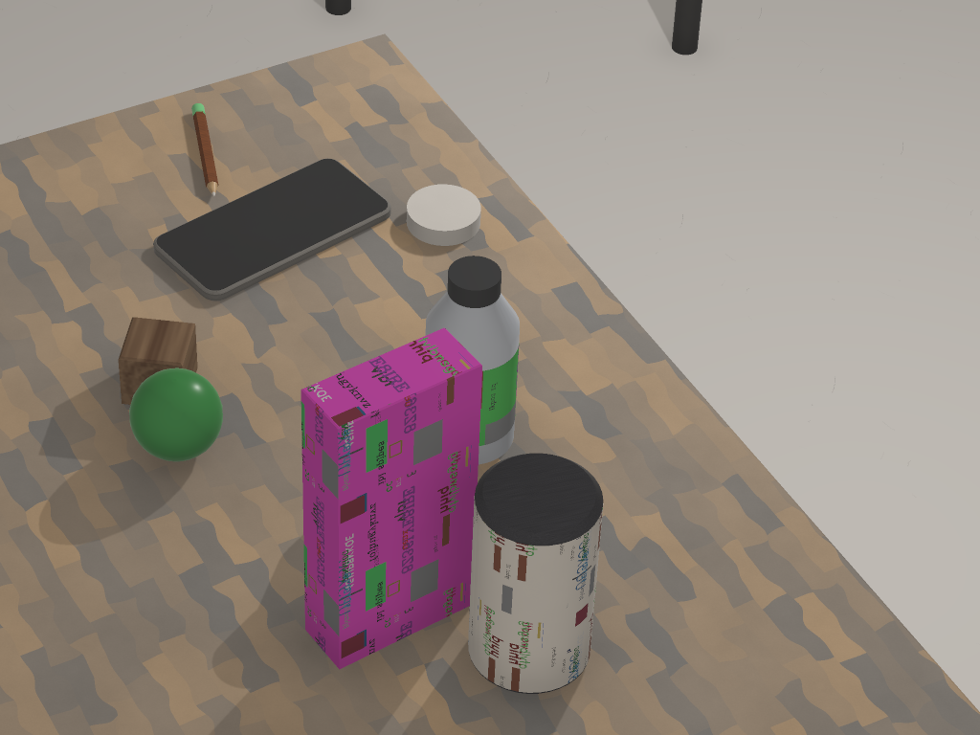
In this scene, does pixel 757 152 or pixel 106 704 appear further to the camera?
pixel 757 152

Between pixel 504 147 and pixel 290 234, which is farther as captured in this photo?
pixel 504 147

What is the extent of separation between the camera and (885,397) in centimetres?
251.0

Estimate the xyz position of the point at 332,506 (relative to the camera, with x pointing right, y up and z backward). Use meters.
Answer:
(-0.080, -0.071, -1.368)

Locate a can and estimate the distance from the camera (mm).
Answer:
(534,571), 1369 mm

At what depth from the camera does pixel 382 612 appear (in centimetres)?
143.7

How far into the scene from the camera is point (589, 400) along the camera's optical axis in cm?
161.0

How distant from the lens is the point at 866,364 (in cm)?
254.4

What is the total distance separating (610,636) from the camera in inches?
57.88

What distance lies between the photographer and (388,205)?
5.667 feet

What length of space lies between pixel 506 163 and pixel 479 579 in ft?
4.569

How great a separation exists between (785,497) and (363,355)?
272mm

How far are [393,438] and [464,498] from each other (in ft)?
0.265

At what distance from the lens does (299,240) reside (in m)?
1.698

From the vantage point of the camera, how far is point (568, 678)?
143.5 centimetres

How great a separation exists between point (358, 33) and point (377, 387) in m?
1.609

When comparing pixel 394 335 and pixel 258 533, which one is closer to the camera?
pixel 258 533

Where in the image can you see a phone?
(271, 229)

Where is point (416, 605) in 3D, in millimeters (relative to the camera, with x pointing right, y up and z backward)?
(-39, -128, -1452)
